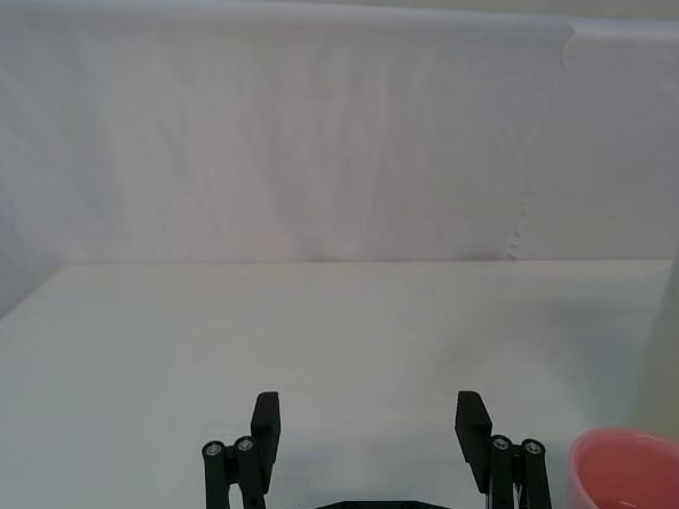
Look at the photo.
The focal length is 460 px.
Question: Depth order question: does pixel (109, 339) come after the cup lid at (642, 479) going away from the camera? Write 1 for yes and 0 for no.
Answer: 1

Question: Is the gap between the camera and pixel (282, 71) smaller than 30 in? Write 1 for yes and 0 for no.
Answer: 1

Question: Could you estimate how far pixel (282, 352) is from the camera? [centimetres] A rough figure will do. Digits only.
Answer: 43

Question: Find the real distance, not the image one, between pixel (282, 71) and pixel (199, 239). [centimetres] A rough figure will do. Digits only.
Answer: 23

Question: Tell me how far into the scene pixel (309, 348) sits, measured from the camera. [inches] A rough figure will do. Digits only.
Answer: 17

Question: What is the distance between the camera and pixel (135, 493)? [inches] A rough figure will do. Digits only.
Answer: 11

